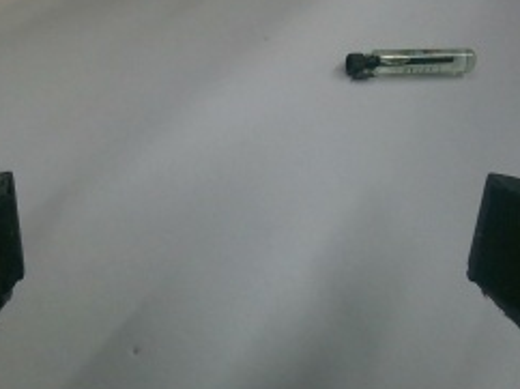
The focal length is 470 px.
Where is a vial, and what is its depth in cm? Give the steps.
Location: (385, 63)
Edge pixels: (346, 65), (475, 61)
Span in pixels = √((475 - 346)² + (65 - 61)²) = 129 px
Actual span ≈ 5.3 cm
Depth = focal length · actual span / span in pixels = 470 · 5.3 / 129 = 19.3 cm
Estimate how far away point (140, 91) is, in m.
0.179
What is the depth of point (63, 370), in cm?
12.1
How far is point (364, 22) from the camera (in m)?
0.211
